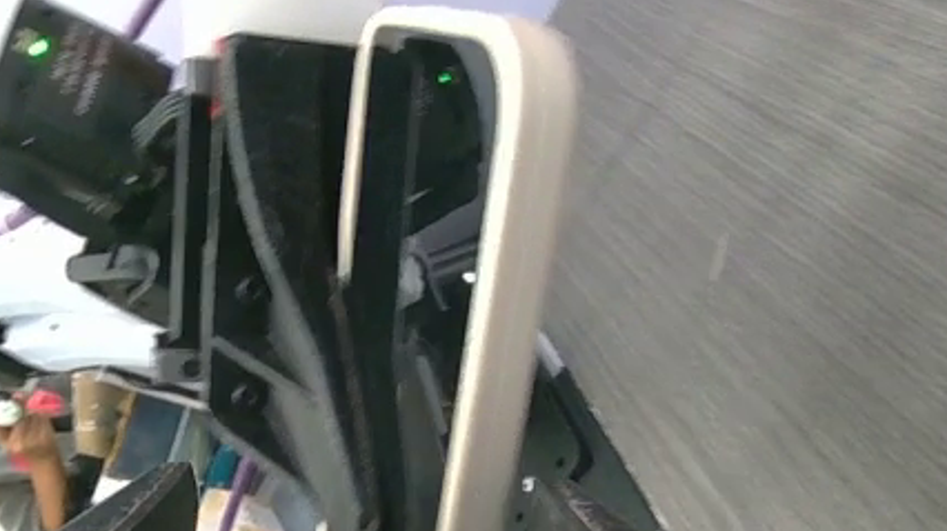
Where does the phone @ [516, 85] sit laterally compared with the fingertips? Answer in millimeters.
22 mm to the right.
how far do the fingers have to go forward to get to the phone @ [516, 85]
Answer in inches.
1.0 in.
